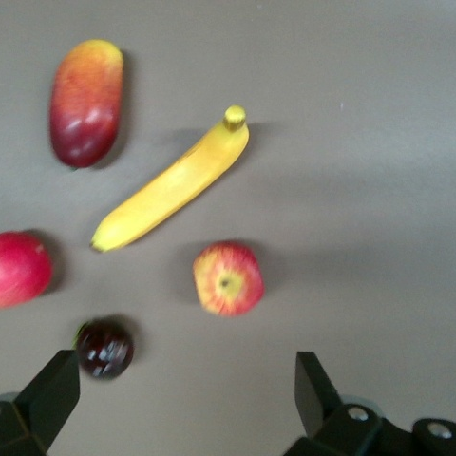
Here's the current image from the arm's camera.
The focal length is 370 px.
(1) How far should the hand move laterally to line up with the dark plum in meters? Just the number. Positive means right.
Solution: -0.096
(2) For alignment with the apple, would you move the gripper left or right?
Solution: right
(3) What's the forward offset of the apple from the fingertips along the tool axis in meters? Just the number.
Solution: 0.176
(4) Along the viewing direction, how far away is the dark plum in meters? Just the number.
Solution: 0.366
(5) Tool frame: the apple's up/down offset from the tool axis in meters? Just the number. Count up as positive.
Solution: 0.005
